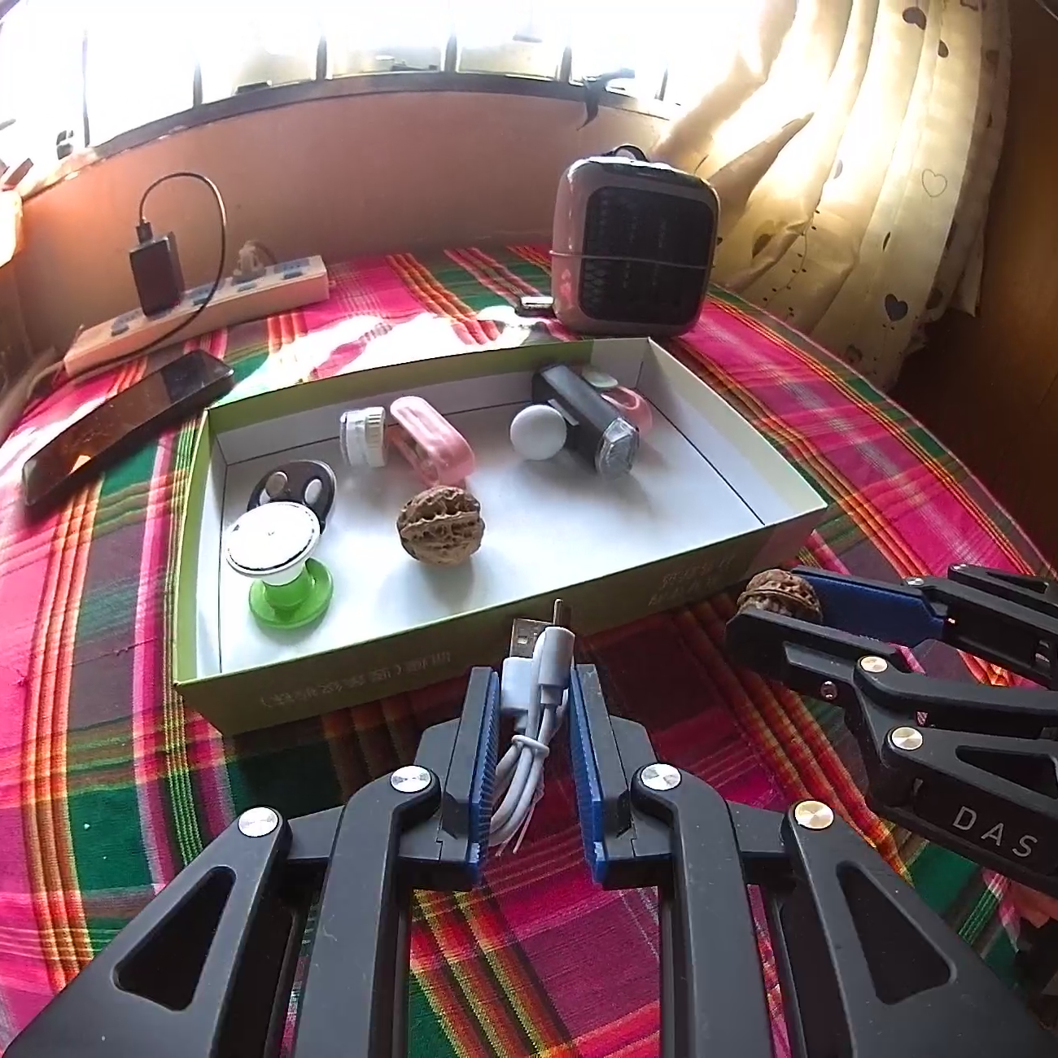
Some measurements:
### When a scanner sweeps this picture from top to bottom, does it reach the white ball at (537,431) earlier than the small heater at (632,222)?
no

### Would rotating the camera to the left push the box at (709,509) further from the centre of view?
yes

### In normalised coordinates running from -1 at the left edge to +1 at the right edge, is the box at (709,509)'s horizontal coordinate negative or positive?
positive

